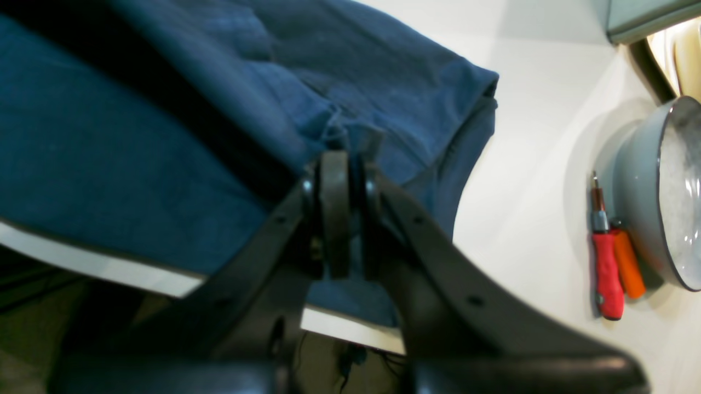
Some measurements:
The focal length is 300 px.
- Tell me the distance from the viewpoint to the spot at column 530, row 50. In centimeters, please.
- 27.9 cm
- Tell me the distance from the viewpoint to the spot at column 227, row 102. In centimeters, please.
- 15.1 cm
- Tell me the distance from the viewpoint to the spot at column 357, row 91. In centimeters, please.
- 20.1 cm
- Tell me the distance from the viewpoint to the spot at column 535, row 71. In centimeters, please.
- 28.0 cm
